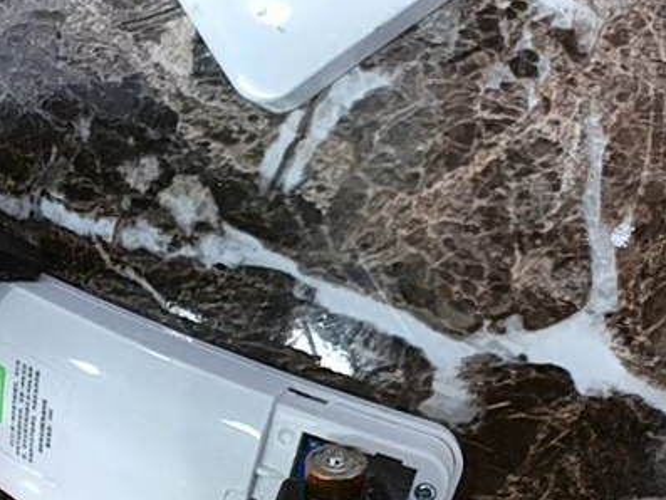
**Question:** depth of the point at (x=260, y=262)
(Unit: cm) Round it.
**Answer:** Around 11 centimeters

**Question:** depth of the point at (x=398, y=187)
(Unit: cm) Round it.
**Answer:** Around 11 centimeters

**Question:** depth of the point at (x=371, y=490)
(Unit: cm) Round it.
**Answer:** Around 9 centimeters

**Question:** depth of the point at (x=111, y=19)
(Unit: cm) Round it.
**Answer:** Around 12 centimeters

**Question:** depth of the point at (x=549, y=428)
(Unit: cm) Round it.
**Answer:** Around 10 centimeters

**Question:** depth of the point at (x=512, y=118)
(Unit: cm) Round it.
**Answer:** Around 10 centimeters

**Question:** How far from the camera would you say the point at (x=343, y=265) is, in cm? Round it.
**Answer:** Around 11 centimeters

